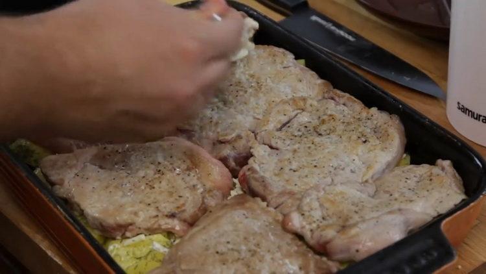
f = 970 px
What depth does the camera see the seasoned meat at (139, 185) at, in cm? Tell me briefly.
The distance from the camera to the seasoned meat at (139, 185) is 62.9 cm.
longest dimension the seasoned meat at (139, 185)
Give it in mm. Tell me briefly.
Measured end to end, the seasoned meat at (139, 185) is approximately 120 mm.
